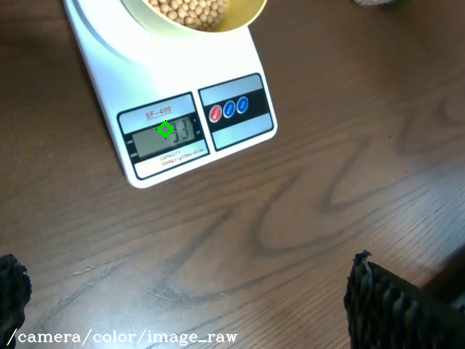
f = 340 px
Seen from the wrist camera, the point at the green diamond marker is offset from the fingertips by 0.02 m left.
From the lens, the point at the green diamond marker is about 0.28 m away.
